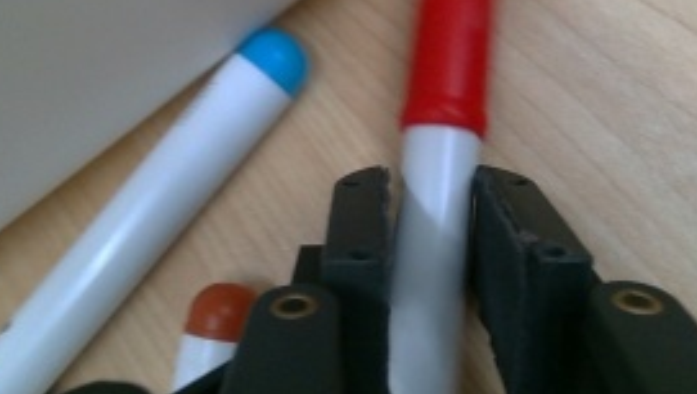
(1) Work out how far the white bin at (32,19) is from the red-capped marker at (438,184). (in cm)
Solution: Roughly 6.2 centimeters.
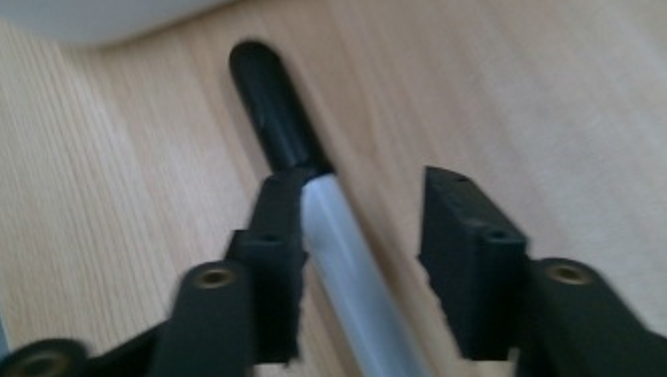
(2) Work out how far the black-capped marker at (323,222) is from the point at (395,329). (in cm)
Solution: Roughly 3.4 centimeters.
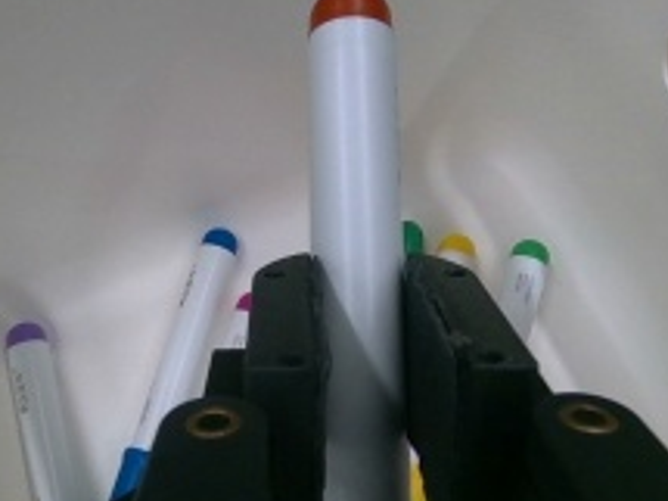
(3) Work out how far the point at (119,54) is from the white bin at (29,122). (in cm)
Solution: Roughly 3.3 centimeters.
